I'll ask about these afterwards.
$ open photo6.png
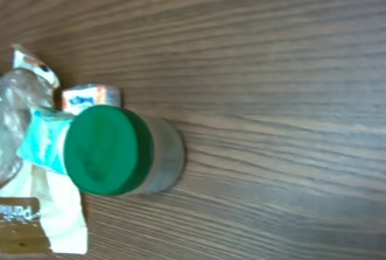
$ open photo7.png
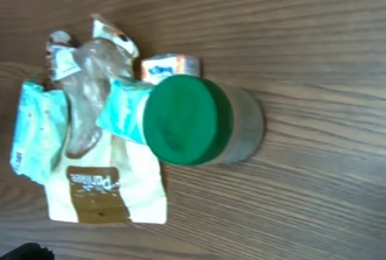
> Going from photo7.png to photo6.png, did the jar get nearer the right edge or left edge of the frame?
left edge
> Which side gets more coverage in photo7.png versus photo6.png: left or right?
left
